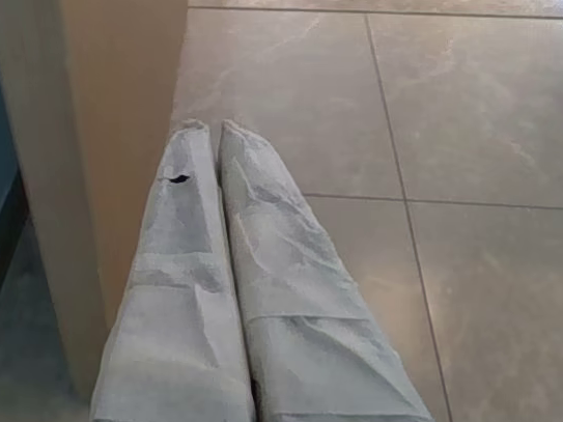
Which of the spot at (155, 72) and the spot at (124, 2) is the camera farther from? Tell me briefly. Farther: the spot at (155, 72)
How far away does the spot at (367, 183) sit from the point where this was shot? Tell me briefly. About 115.4 cm.
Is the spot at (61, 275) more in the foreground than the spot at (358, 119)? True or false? True
